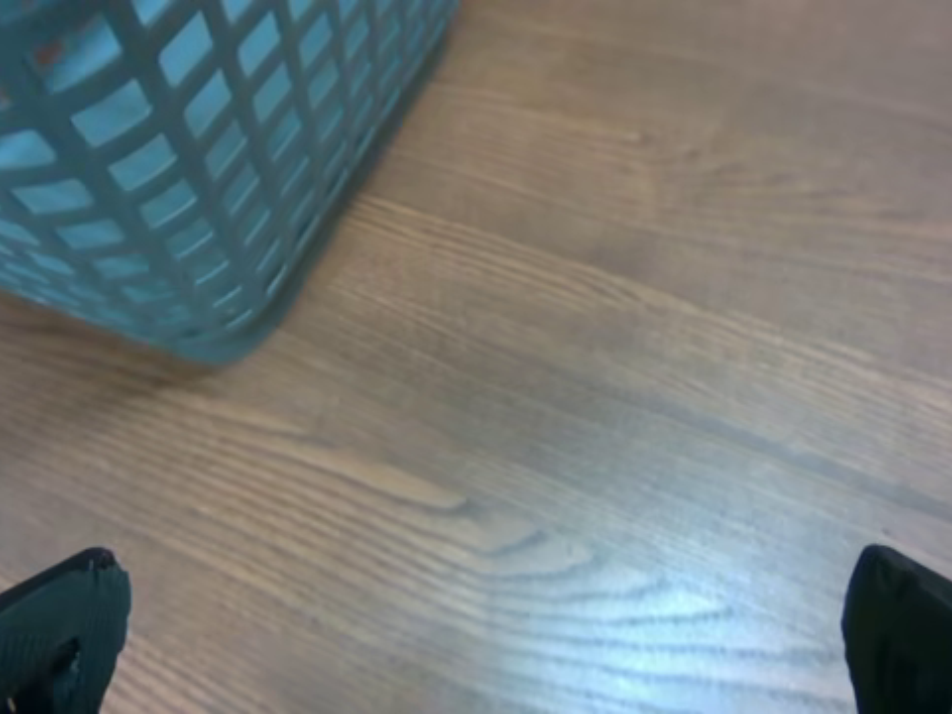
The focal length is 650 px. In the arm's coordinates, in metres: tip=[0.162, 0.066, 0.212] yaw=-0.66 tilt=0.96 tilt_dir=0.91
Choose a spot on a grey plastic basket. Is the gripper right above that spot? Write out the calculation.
Grey plastic basket: pixel (112, 149)
Going straight down, the gripper lands at: (465, 672)
Offset right in the image ≈ -0.113 m
Offset up in the image ≈ 0.139 m
Image right, in the arm's axes = (cos(yaw), sin(yaw)) = (cos(-0.66), sin(-0.66)) = (0.790, -0.613)
Image up, in the arm's axes = (-sin(yaw), cos(yaw)) = (0.613, 0.790)
Move = offset right × image right + offset up × image up = -0.113 × (0.790, -0.613) + 0.139 × (0.613, 0.790) = (-0.004, 0.179) m
New position = tip + move = (0.162, 0.066) + (-0.004, 0.179) = (0.158, 0.245) m
Distance to move = √((-0.004)² + 0.179²) = 0.179 m
Lined up (within 0.02 m)? 0.179 ≥ 0.02, so no
